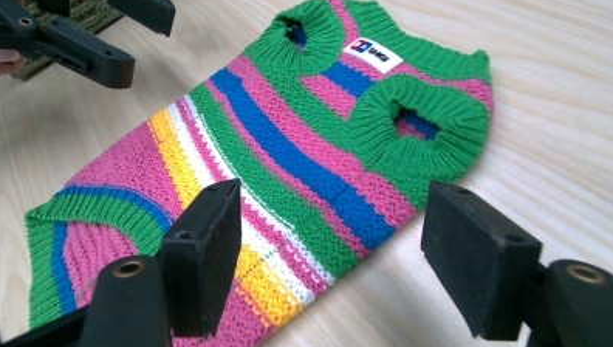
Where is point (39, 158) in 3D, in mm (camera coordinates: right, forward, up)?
(-202, 248, 11)

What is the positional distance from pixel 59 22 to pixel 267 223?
0.476ft

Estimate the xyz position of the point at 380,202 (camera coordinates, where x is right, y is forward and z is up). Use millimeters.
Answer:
(32, 147, -13)

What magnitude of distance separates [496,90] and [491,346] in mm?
120

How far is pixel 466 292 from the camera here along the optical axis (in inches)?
3.10

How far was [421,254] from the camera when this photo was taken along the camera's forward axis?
0.463ft

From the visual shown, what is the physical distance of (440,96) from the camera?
0.534 ft

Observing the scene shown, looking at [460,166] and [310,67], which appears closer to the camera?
[460,166]

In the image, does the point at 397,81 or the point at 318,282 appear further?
the point at 397,81

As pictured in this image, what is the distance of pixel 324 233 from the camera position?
0.148 metres

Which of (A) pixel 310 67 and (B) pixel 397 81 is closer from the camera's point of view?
(B) pixel 397 81

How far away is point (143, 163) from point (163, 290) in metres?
0.164

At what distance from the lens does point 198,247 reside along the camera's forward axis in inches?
2.59

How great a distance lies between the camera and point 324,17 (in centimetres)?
21.6

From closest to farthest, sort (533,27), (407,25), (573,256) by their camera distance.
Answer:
(573,256), (533,27), (407,25)

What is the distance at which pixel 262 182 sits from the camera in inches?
6.77

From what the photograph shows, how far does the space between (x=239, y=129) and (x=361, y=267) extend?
0.104 metres

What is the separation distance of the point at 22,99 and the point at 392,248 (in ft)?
1.139

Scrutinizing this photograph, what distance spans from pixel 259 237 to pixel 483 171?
106mm

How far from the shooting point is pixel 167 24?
0.703ft

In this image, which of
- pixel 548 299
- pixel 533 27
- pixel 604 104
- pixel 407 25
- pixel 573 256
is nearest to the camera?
pixel 548 299

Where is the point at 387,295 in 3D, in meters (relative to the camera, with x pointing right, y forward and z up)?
(0.033, 0.137, -0.050)

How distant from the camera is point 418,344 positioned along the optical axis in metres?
0.125
